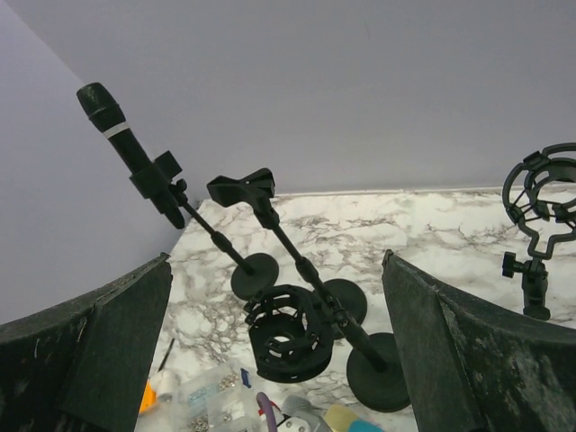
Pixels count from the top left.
farther from camera: pixel [505, 67] than pixel [508, 238]? True or false?
=> false
Tell me how much more distant pixel [60, 159] is than pixel [305, 399]. (Unit: millimeters) No need to be exact.
=> Roughly 232 mm.
closest to cam between pixel [373, 94] and pixel [425, 49]?
=> Pixel [425, 49] is closer to the camera.
Tell me how far into the scene pixel [279, 265] sits, measured from the camera. (Unit: millimeters) No need to be exact.
=> Maybe 740 mm.
